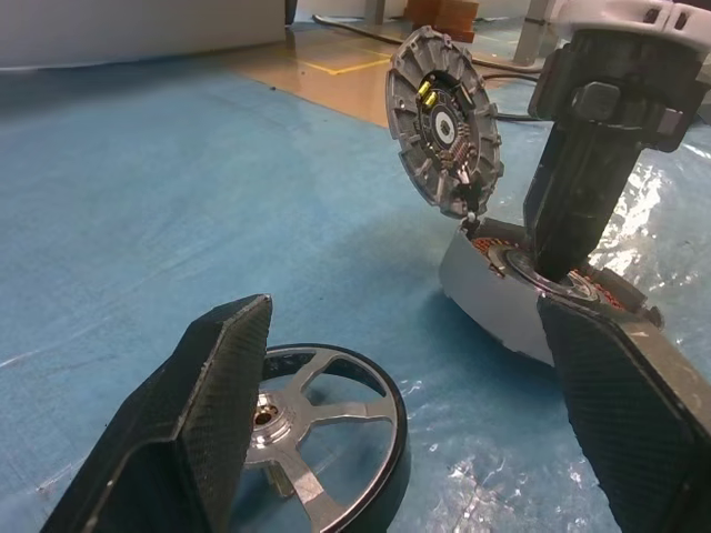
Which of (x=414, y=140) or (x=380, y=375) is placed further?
(x=414, y=140)

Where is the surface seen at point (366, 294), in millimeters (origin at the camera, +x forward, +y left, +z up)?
(225, -5, -13)

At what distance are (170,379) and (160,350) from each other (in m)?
0.131

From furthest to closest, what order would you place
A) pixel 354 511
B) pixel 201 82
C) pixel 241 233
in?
pixel 201 82, pixel 241 233, pixel 354 511

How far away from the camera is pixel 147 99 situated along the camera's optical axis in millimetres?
425

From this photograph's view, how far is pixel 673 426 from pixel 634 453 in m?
0.010

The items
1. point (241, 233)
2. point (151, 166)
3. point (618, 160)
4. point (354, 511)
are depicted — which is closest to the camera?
point (354, 511)

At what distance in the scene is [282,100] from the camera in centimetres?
46.2

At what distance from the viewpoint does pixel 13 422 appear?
6.01 inches

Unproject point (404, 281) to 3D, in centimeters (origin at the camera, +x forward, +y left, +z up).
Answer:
(23.8, -2.7, -0.6)

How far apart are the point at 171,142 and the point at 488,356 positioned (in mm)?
299

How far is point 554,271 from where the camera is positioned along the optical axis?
196 mm

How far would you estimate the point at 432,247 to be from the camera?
0.268 m

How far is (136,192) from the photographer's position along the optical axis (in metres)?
0.286

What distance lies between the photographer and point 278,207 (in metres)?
0.288

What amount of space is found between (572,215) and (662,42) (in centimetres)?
6.7

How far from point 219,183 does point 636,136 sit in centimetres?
24.9

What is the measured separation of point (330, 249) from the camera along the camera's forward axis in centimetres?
25.5

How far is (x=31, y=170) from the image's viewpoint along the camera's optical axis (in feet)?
0.972

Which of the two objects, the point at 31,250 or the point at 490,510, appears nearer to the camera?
the point at 490,510

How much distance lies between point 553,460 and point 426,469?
0.049 m

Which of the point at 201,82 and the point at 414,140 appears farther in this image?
the point at 201,82

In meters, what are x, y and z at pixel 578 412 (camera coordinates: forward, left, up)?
(0.086, -0.044, -0.028)
